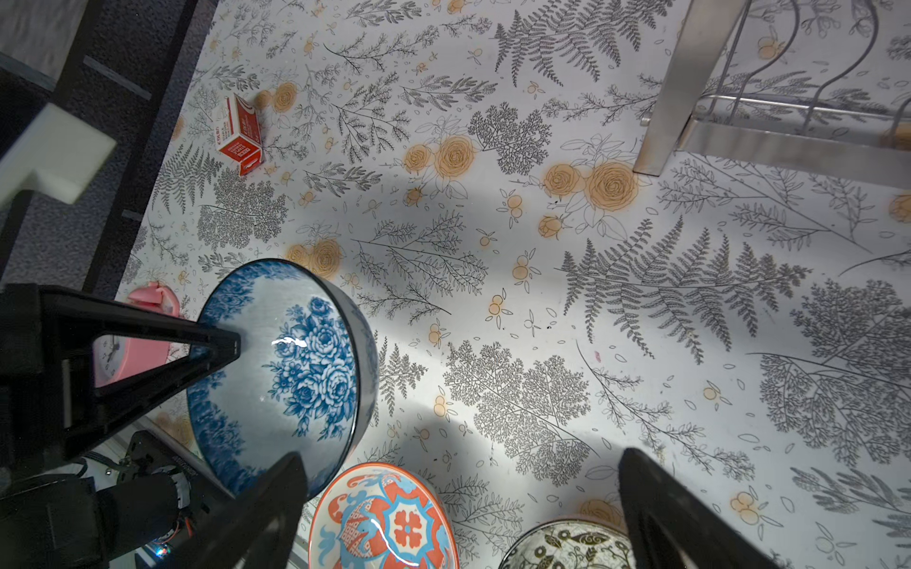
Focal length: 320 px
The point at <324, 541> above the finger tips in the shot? No.
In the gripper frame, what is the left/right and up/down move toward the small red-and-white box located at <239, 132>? To line the gripper up with the small red-and-white box located at <239, 132> in its own frame, it should move 26.6 cm to the left and 7.3 cm up.
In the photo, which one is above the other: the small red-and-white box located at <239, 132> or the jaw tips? The small red-and-white box located at <239, 132> appears above the jaw tips in the photo.
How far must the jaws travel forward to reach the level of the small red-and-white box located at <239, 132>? The small red-and-white box located at <239, 132> lies ahead of the gripper tips, along the gripper axis, by 35.2 cm.
